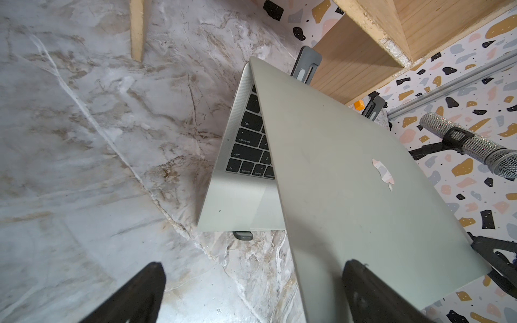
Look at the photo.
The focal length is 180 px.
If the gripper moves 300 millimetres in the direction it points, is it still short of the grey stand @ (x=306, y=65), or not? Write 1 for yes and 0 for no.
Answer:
0
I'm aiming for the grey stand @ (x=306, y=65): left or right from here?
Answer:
Right.
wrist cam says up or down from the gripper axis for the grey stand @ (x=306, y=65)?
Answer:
Go up to aim at the grey stand @ (x=306, y=65).
